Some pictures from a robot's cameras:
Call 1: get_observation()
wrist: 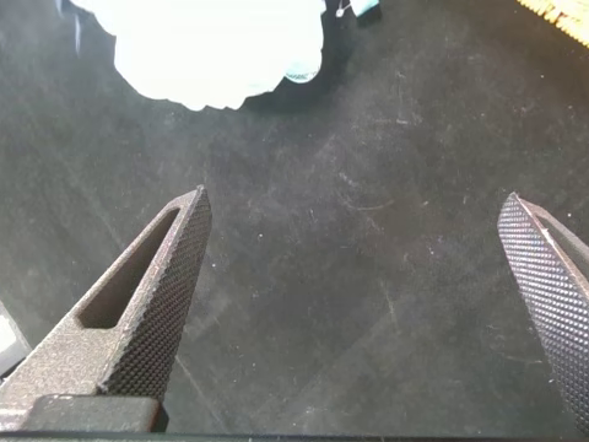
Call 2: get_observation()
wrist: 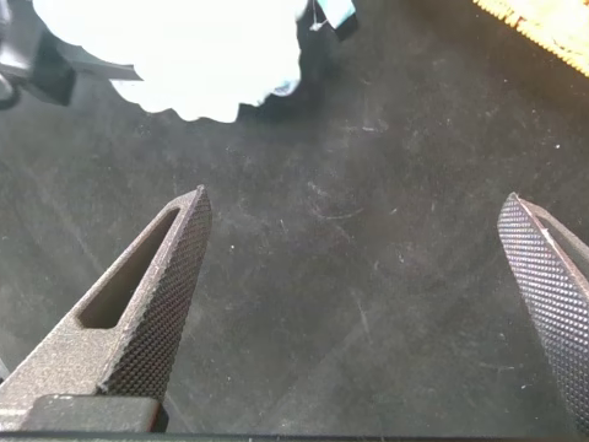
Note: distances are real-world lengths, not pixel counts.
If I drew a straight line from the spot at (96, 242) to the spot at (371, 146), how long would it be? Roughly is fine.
From the spot at (96, 242) to the spot at (371, 146) it is 9 inches.
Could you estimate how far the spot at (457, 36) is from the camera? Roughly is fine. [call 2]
The camera is separated from the spot at (457, 36) by 9 inches.
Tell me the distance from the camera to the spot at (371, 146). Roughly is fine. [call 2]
The spot at (371, 146) sits 10 inches from the camera.
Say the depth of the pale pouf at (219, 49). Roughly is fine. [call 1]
The pale pouf at (219, 49) lies at roughly 9 inches from the camera.
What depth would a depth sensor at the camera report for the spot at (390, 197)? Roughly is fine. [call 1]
The spot at (390, 197) has a depth from the camera of 10 inches.
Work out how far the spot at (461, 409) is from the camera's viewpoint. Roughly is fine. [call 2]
From where the picture was taken, the spot at (461, 409) is about 9 inches away.
